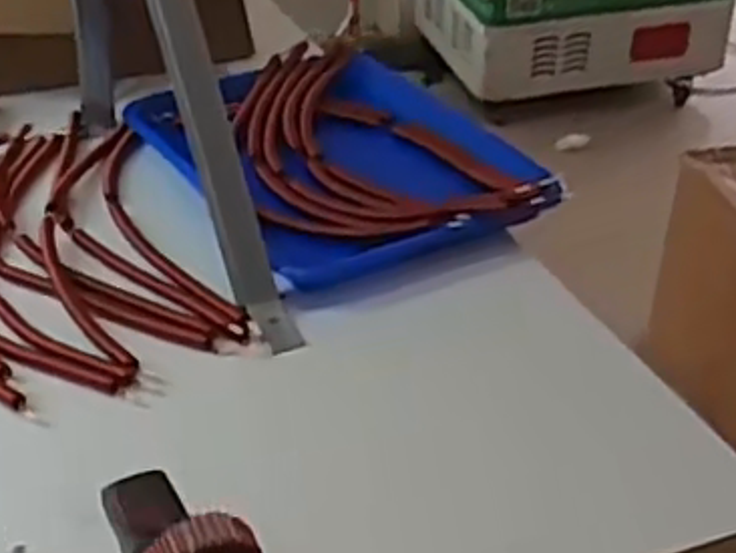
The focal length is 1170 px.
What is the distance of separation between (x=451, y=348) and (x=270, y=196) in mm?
212

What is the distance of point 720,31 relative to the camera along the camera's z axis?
247.8 cm

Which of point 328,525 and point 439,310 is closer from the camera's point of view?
point 328,525

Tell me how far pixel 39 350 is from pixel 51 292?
0.215ft

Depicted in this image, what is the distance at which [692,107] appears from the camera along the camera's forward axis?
2.601 meters

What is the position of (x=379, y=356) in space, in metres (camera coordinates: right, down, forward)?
(0.007, 0.053, 0.767)

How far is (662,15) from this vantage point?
2418 millimetres

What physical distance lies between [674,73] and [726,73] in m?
0.137

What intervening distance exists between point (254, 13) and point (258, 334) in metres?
0.527

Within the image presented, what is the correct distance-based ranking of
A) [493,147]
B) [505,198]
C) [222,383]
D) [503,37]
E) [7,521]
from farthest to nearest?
1. [503,37]
2. [493,147]
3. [505,198]
4. [222,383]
5. [7,521]

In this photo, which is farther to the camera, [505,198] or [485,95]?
[485,95]

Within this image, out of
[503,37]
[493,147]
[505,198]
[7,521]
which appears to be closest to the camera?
[7,521]

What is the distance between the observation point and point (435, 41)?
2.679 m

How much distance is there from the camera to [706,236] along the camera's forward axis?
5.449ft

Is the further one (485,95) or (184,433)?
(485,95)

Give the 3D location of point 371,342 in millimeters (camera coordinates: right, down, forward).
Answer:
(2, 44, 773)

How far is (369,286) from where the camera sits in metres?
0.806

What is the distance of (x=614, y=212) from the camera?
8.602ft

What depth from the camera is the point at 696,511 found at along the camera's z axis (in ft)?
2.126

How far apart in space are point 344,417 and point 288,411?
36mm

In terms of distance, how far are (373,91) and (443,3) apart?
164.2 centimetres

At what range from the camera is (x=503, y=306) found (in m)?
0.793

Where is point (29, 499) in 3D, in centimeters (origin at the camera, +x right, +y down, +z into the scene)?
(-19.8, 13.1, 67.2)
